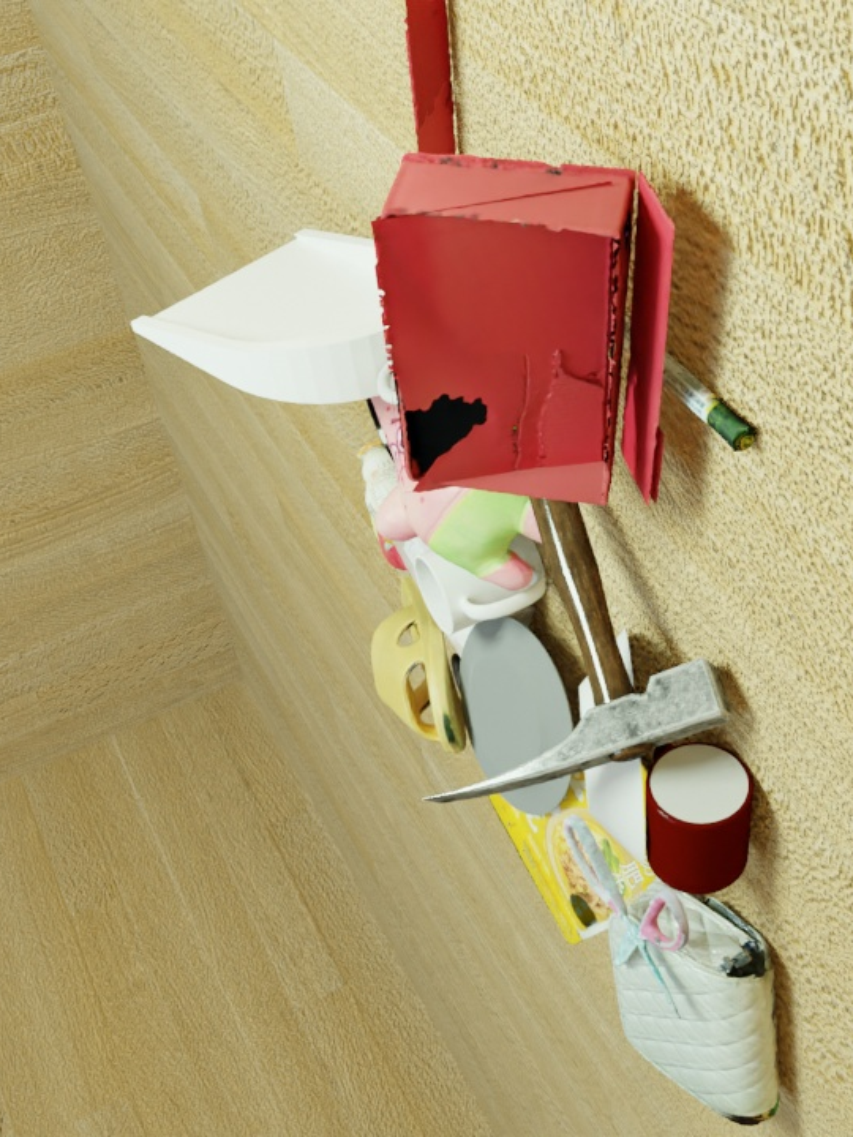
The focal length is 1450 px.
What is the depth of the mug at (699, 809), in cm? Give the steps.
Edge pixels: (699, 743), (699, 894)
True size ≈ 10.7 cm
Size in the image = 894 - 743 = 151 px
Distance = focal length × true size / size in the image = 1450 × 10.7 / 151 = 102.7 cm
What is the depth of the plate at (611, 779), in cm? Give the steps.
Edge pixels: (621, 631), (637, 860)
True size ≈ 17.1 cm
Size in the image = √((637 - 621)² + (860 - 631)²) = 230 px
Distance = focal length × true size / size in the image = 1450 × 17.1 / 230 = 107.8 cm
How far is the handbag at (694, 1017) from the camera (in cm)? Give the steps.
Edge pixels: (715, 900), (715, 1113)
True size ≈ 17.1 cm
Size in the image = 1113 - 900 = 213 px
Distance = focal length × true size / size in the image = 1450 × 17.1 / 213 = 116.4 cm
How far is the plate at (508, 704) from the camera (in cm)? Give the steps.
Edge pixels: (502, 617), (538, 814)
True size ≈ 17.4 cm
Size in the image = √((538 - 502)² + (814 - 617)²) = 200 px
Distance = focal length × true size / size in the image = 1450 × 17.4 / 200 = 126.1 cm
